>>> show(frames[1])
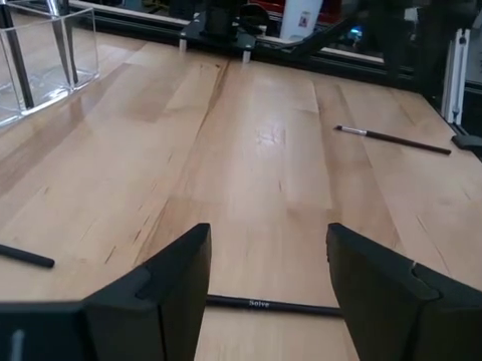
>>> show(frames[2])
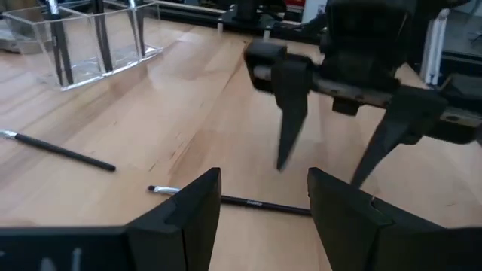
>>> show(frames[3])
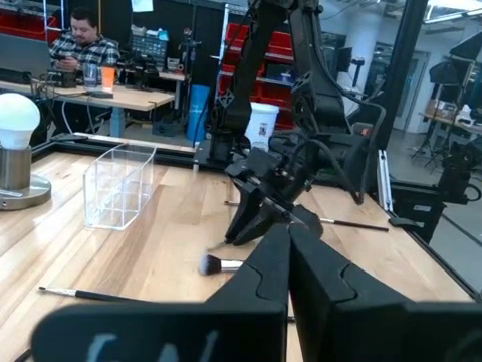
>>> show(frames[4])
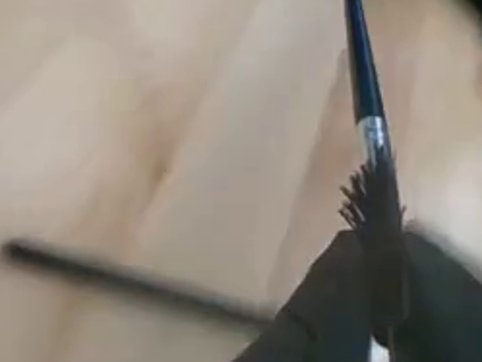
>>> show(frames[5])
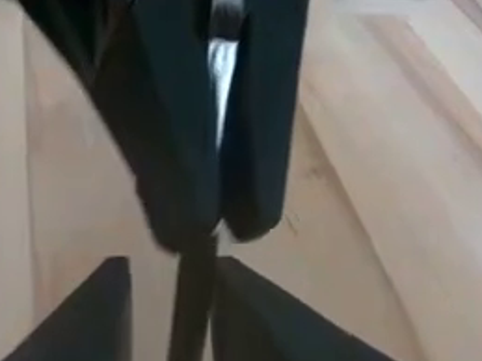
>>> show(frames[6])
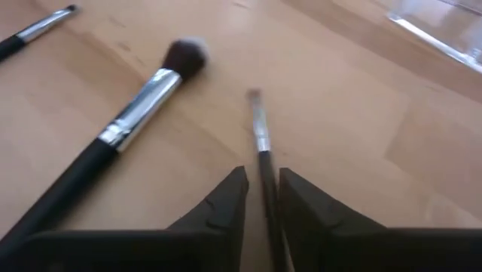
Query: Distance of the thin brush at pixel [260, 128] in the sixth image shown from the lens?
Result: It's roughly 4.2 inches from the lens.
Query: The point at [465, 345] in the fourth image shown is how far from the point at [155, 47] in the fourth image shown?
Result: About 6.5 inches, straight-line.
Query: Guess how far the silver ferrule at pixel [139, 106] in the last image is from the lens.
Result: It's about 4.0 inches away.
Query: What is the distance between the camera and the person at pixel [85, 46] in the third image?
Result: It's 107.0 inches away.
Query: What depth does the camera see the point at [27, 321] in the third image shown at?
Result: That's 11.9 inches.
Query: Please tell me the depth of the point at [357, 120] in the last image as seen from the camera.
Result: Depth: 4.6 inches.
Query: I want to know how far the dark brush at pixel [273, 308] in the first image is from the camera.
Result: Its depth is about 7.5 inches.
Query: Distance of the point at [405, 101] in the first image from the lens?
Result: Roughly 20.3 inches.
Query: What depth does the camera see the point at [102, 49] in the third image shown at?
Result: About 105.6 inches.
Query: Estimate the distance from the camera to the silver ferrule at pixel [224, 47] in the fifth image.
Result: It's 3.9 inches away.
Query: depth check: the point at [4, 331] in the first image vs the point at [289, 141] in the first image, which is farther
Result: The point at [289, 141] in the first image sits farther back.
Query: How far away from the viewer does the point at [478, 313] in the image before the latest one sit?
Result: Roughly 9.9 inches.
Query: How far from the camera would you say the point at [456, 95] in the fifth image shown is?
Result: About 13.6 inches.
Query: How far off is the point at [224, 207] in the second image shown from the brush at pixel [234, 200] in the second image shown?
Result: The distance is about 0.4 inches.
